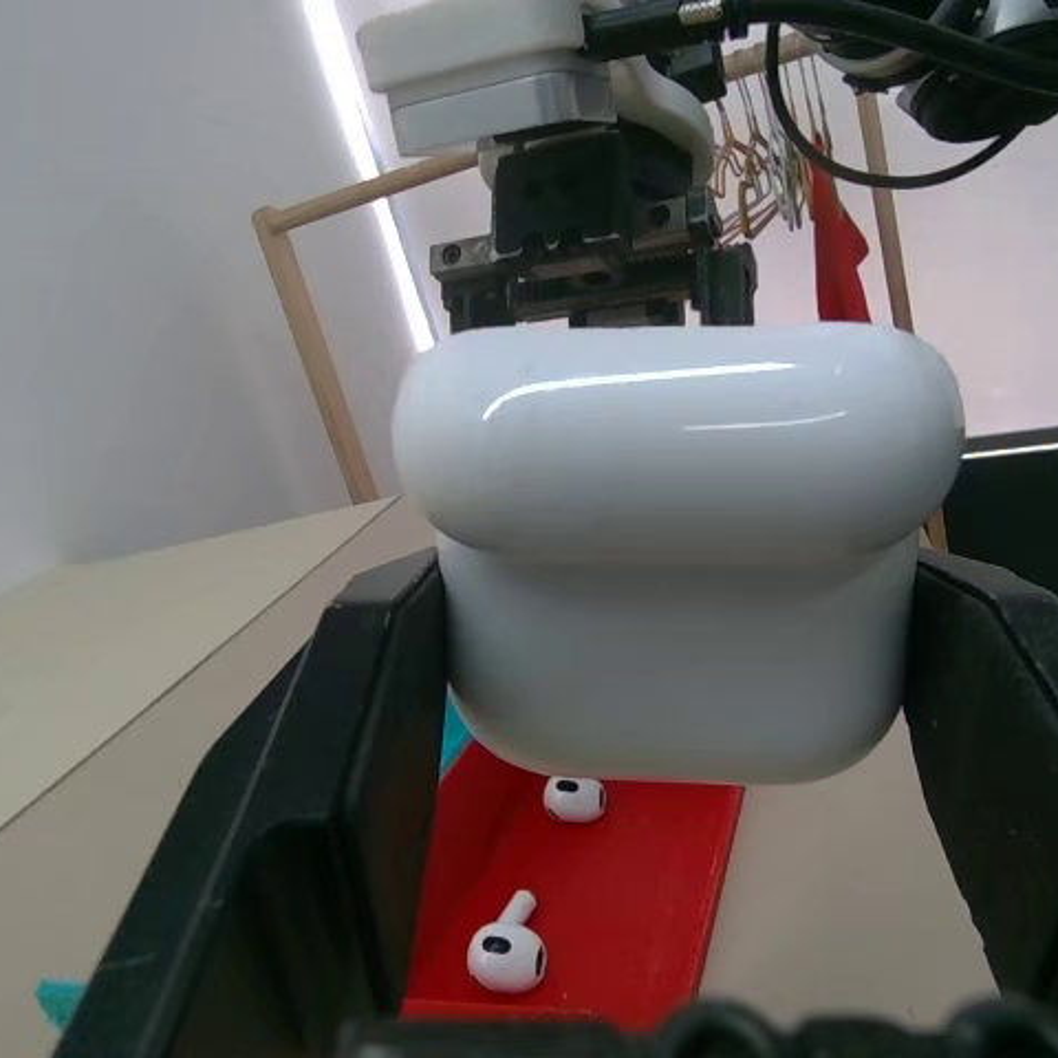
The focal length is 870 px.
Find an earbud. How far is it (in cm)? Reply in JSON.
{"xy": [508, 953], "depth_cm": 20.2}
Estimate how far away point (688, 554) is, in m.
0.08
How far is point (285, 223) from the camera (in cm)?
109.0
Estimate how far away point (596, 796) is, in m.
0.26
